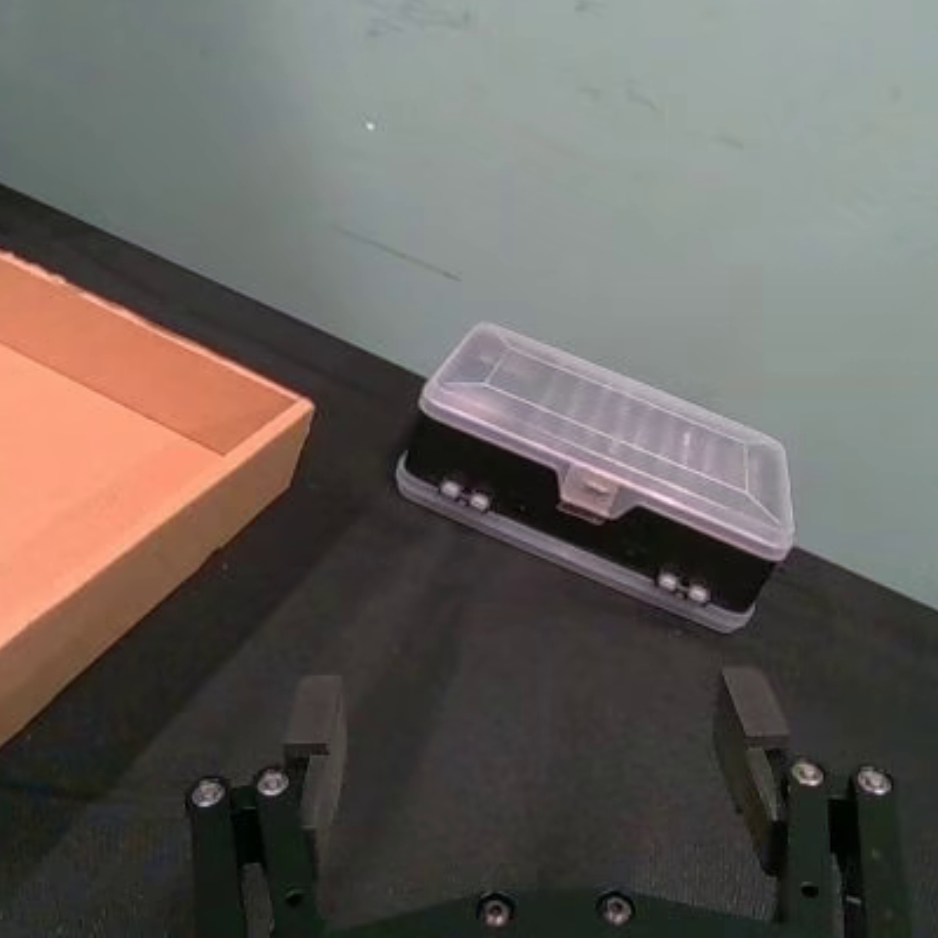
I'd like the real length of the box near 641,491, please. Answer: 154 millimetres
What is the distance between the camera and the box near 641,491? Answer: 353 millimetres
